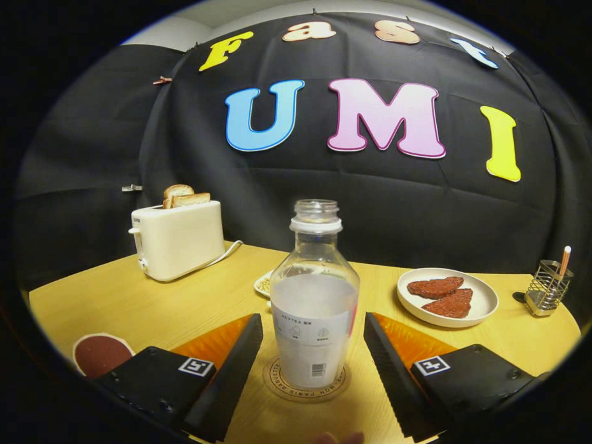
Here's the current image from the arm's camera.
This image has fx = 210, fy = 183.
**Find the table and give the pixel.**
<159, 306>

**Point to a round coaster.**
<280, 384>

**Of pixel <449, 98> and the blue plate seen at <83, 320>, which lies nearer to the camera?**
not in frame

**What's the z-distance of the small pale dish seen at <262, 284> from the camera in inches?**
13.1

**Locate the bottle with one point.**
<315, 294>

